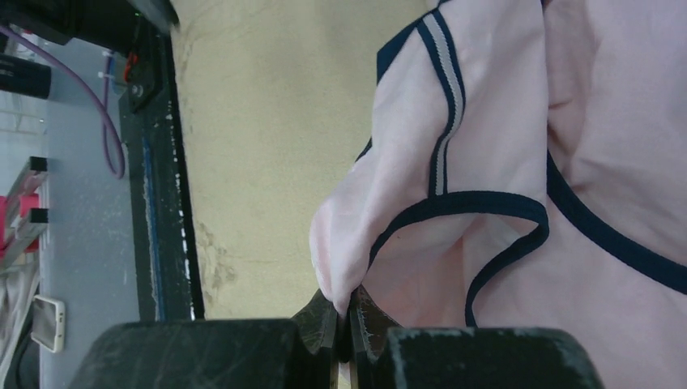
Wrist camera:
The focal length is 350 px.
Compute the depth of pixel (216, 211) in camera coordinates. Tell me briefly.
Somewhere near 31.9 cm.
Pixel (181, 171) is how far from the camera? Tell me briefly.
Maybe 36.6 cm.
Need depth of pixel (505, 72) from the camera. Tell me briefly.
It's roughly 12.3 cm from the lens.
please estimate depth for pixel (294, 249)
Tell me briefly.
I'd say 25.2 cm.
